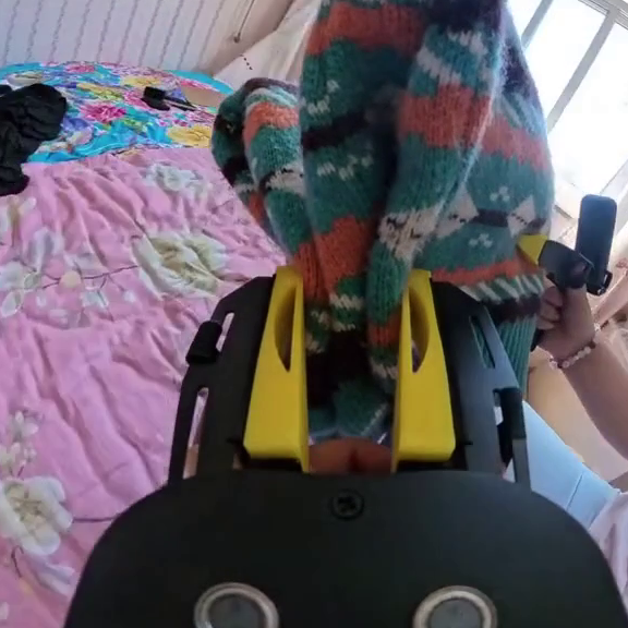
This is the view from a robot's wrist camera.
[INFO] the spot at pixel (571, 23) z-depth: 73.4cm
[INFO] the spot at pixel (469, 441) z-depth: 6.3cm
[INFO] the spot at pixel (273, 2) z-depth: 132.1cm
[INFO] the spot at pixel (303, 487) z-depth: 5.5cm
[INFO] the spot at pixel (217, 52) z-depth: 145.0cm
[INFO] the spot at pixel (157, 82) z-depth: 107.9cm
